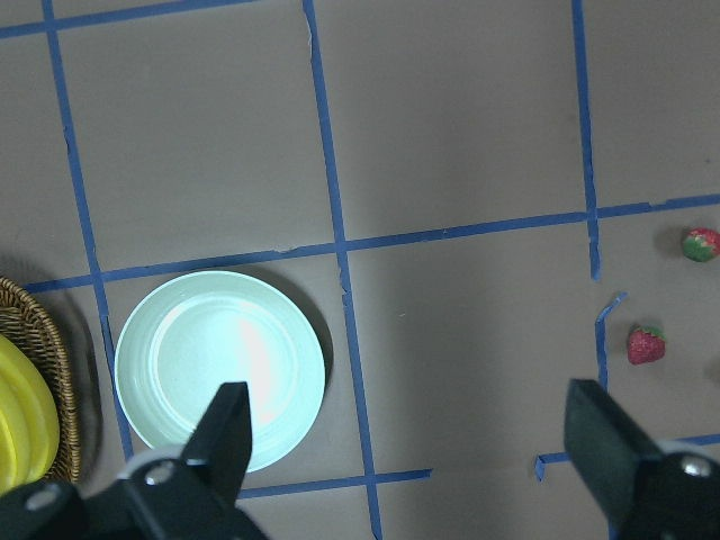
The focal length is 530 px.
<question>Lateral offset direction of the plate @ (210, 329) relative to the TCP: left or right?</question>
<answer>left</answer>
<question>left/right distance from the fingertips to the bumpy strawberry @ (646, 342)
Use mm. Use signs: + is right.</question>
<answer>236</answer>
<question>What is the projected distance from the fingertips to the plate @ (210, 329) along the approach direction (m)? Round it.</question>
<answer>0.33</answer>
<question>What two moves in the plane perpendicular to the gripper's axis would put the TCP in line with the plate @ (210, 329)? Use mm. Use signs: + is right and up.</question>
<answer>-171, -91</answer>
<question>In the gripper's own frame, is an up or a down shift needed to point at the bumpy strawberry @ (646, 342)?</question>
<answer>down</answer>
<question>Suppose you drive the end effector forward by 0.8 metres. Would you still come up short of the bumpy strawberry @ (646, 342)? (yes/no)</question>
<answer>No.</answer>
